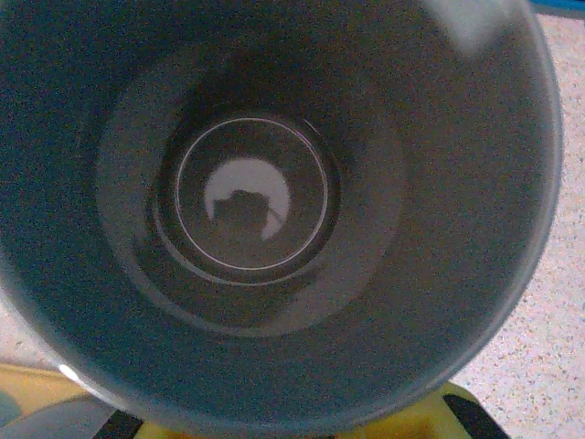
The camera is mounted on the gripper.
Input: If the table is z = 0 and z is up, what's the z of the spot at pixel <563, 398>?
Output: About 0.0 centimetres.
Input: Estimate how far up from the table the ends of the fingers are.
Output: About 19.9 centimetres.
